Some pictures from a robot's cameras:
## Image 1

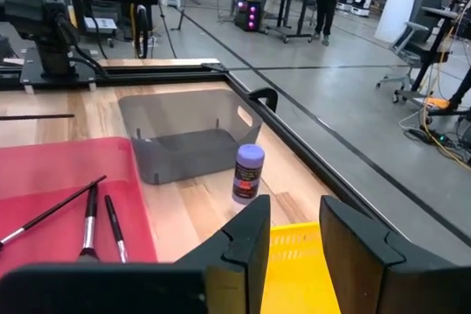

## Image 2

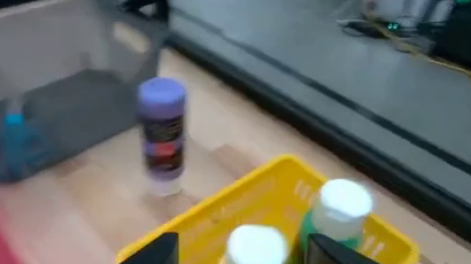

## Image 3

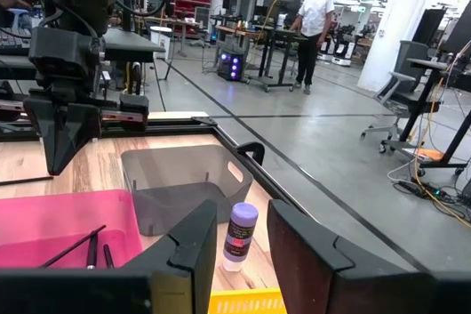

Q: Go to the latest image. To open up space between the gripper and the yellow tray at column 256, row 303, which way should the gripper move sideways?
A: left
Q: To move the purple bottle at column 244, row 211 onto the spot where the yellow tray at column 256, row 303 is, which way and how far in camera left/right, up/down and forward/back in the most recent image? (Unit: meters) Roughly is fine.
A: 0.01 m right, 0.09 m down, 0.05 m back
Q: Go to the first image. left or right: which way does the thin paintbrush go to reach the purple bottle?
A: right
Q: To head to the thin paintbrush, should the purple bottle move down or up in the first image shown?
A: down
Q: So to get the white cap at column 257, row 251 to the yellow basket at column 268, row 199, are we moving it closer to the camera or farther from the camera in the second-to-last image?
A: farther
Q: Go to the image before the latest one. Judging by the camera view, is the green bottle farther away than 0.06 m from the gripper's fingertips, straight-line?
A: yes
